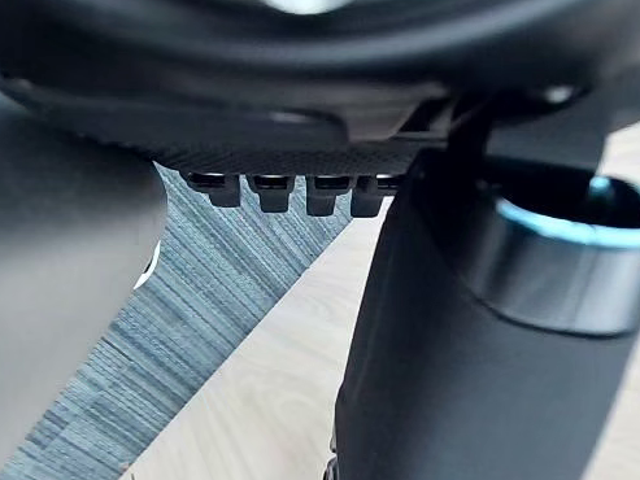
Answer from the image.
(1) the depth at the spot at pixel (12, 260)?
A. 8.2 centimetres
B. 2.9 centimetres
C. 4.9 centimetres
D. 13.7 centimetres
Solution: A.
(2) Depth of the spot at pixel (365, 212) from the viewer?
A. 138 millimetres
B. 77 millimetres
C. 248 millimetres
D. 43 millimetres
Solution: A.
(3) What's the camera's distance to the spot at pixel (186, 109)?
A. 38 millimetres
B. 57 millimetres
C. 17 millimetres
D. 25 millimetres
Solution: B.
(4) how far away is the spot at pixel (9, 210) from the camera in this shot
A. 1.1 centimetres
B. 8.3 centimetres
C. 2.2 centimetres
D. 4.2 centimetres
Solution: B.
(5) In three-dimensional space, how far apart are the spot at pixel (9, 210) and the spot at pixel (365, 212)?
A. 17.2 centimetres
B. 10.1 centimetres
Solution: B.
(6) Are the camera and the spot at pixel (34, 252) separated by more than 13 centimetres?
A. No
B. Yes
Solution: A.
